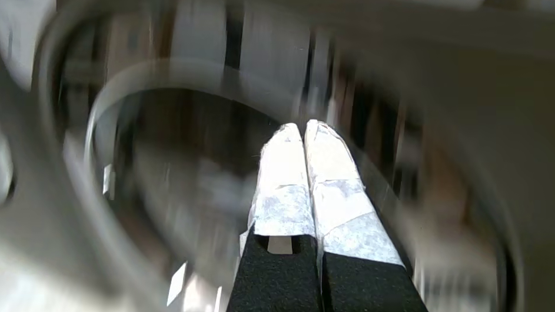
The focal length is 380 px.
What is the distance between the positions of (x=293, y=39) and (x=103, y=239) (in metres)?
0.536

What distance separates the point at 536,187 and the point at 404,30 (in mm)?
122

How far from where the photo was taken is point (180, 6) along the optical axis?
26.0 centimetres

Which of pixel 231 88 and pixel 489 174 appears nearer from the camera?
pixel 489 174

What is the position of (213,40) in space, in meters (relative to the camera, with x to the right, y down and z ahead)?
(-0.044, -0.081, 0.263)

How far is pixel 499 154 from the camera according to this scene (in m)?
0.222

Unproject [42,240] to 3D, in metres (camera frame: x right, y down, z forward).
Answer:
(-0.534, 0.191, 0.862)

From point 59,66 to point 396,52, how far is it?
0.340m

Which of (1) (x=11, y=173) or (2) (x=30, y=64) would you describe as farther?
(1) (x=11, y=173)

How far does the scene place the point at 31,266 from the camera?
1054mm

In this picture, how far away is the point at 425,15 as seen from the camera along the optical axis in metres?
0.193

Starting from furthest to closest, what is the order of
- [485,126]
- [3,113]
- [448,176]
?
[3,113]
[448,176]
[485,126]

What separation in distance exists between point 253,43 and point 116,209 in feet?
1.262

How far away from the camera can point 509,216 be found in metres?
0.245

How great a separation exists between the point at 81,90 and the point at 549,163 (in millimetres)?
403

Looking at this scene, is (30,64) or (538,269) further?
(30,64)

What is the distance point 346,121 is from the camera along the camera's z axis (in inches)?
9.91

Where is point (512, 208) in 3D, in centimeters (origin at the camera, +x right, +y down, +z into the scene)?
(14.7, 3.2, 24.0)

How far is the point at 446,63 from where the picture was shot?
8.03 inches

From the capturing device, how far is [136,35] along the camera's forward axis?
299 mm

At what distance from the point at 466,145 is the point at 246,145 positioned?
16.0 cm

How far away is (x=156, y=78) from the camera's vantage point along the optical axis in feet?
1.035

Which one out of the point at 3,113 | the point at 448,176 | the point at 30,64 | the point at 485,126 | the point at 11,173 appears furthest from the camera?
the point at 11,173
